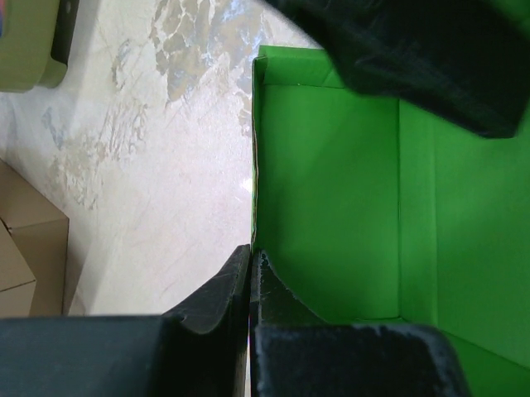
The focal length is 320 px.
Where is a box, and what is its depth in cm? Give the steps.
Location: (36, 225)
Endpoints: (11, 238), (67, 238)
Size in pixels = 67 - 11 = 56 px
True size ~ 6.1 cm
Distance = focal length * true size / size in pixels = 320 * 6.1 / 56 = 34.9 cm
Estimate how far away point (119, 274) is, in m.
0.35
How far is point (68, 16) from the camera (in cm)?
33.5
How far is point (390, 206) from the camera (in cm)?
16.6
